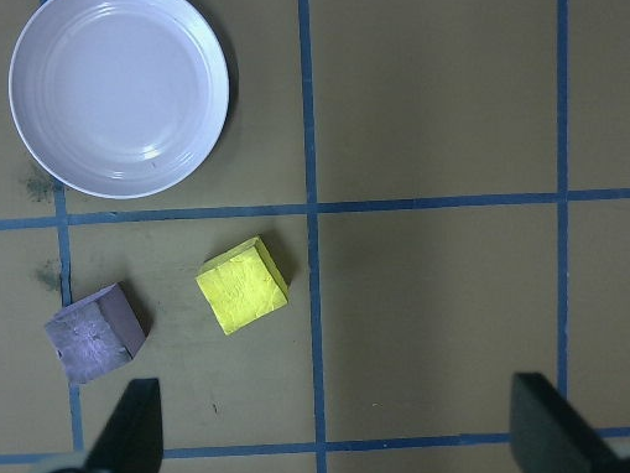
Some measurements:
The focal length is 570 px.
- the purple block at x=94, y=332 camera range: 19.6 in
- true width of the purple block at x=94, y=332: 3.0 in
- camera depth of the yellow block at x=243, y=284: 19.5 in
